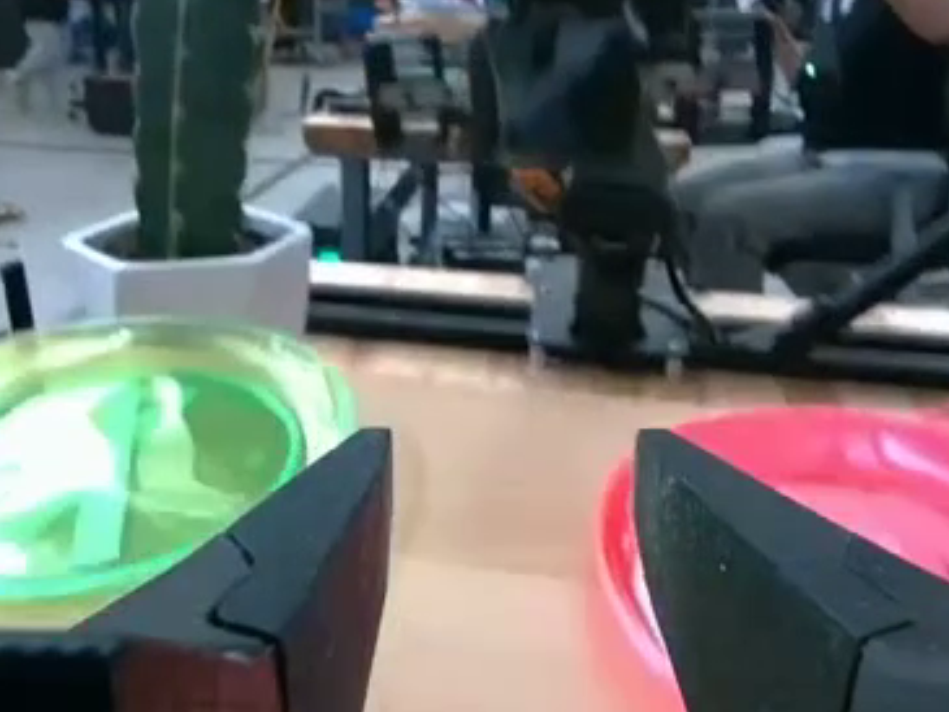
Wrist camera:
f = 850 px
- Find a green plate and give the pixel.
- (68,458)
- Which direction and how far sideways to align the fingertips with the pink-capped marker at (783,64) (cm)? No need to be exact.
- No pink-capped marker in view, so I can't say.
